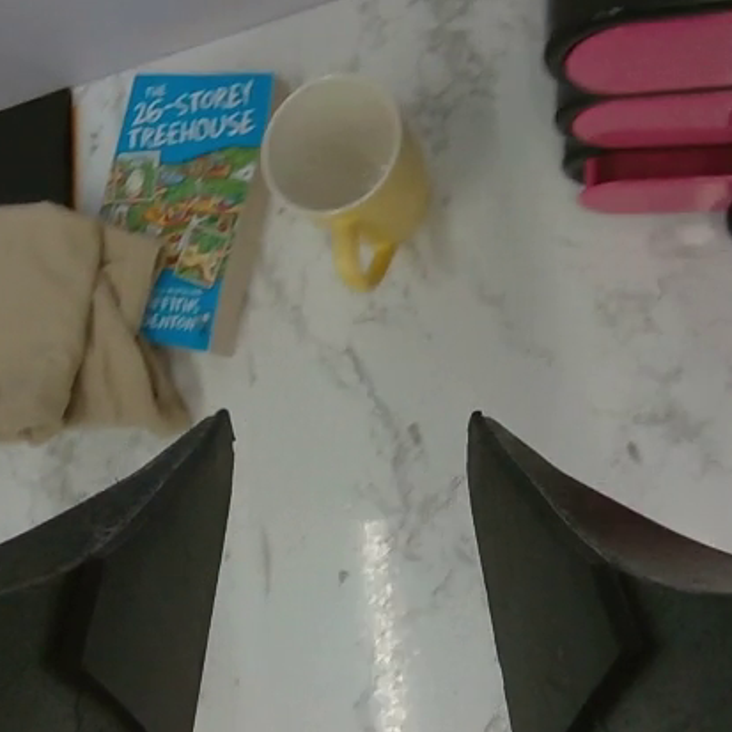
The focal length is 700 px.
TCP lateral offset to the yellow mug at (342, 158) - left by 4 millimetres
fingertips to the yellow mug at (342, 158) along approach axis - 276 millimetres
